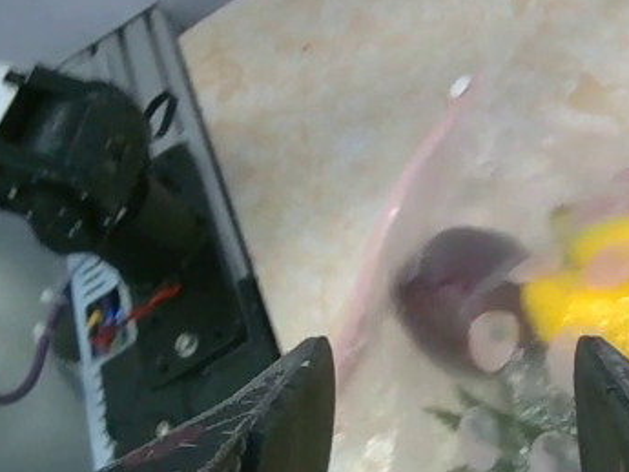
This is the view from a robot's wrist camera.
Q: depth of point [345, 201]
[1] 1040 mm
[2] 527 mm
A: 2
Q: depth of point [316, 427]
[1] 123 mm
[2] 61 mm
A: 1
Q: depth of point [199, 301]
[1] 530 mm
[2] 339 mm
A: 1
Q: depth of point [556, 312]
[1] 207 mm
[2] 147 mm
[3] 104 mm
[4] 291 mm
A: 4
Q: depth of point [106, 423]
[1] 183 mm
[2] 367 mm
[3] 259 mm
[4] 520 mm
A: 4
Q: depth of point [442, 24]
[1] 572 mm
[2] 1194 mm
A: 1
